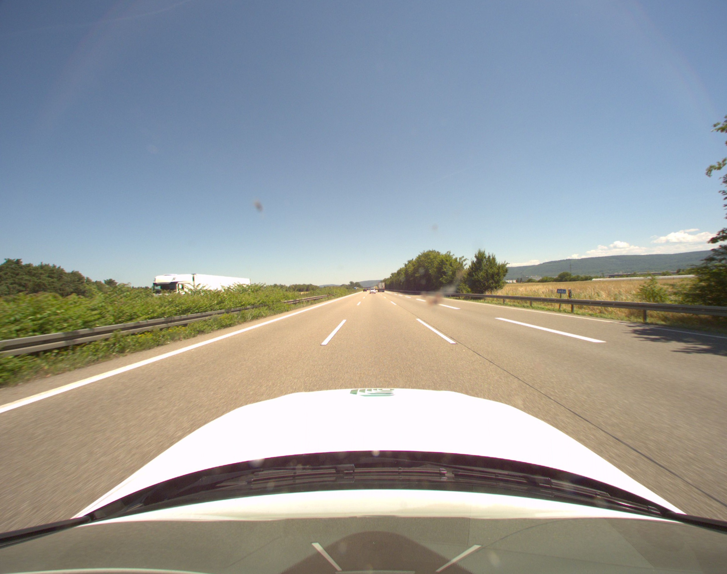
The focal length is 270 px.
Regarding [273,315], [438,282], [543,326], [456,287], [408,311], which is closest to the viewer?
[543,326]

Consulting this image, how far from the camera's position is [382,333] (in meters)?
9.13

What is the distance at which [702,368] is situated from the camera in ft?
15.7

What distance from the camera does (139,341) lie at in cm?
727

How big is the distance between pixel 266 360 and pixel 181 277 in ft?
92.1

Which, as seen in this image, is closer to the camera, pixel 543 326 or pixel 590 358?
pixel 590 358

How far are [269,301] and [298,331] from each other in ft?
26.7

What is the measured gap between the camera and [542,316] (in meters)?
13.7

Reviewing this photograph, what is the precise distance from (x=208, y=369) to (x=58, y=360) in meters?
3.16

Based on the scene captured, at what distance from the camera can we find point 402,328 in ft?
33.4

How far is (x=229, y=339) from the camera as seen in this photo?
8525mm

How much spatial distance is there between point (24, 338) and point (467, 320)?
522 inches

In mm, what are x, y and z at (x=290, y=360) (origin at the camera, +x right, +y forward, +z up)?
(-1682, 5825, -1576)

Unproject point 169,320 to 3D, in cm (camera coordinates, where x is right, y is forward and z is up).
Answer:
(-641, 877, -112)

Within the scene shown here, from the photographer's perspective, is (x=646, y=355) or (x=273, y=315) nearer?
(x=646, y=355)

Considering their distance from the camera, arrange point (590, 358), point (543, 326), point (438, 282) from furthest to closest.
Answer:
point (438, 282) > point (543, 326) > point (590, 358)

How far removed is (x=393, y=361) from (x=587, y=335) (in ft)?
21.1

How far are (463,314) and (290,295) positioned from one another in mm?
13853

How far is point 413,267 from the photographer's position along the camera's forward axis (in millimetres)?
70362

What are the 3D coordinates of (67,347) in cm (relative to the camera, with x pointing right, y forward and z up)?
(-654, 592, -135)

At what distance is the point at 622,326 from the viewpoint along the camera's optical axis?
9.86 meters

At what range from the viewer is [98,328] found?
21.1ft

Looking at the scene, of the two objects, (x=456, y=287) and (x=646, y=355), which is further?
(x=456, y=287)
